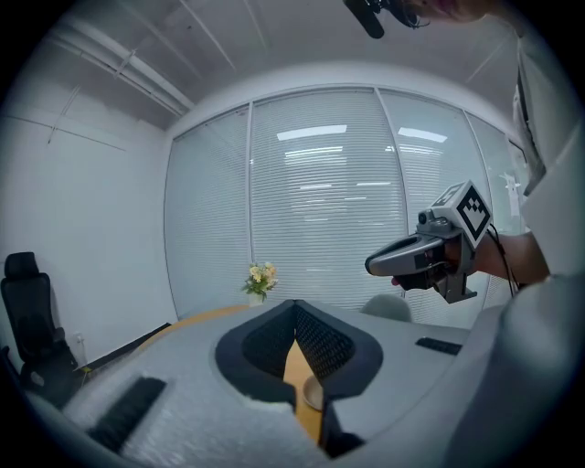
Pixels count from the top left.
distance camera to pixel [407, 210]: 778 millimeters
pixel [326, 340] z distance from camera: 64 millimeters
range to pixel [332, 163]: 877 millimeters
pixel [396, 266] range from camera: 148 millimeters
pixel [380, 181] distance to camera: 817 millimeters
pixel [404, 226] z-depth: 791 millimeters
